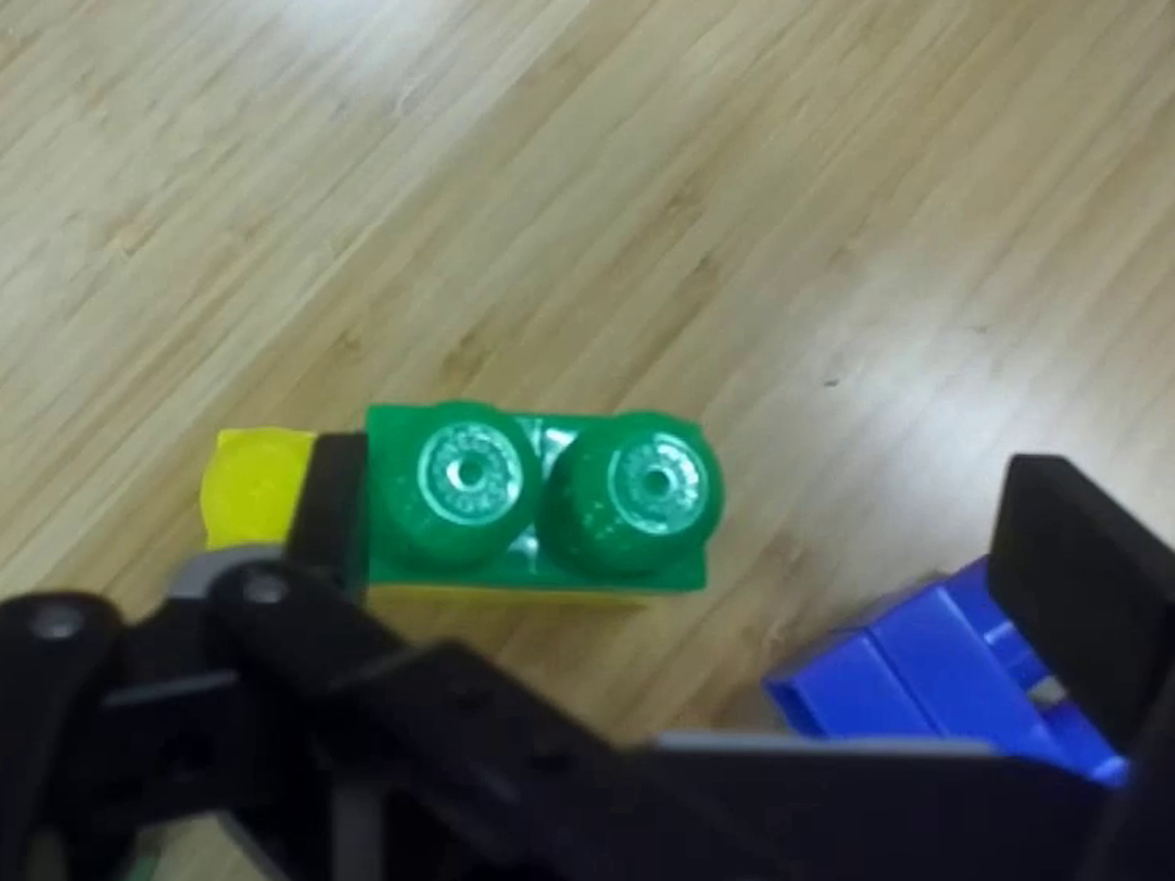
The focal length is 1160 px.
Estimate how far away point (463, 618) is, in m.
0.27
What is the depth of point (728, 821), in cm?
7.8
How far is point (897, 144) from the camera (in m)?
0.30
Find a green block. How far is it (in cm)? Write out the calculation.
Pixel: (528, 502)
Opposite edges: (538, 589), (547, 414)
Apparent span = √((547 − 538)² + (589 − 414)²) = 175 px
Actual span ≈ 3.2 cm
Distance = focal length × actual span ÷ apparent span = 1160 × 3.2 ÷ 175 = 21.2 cm
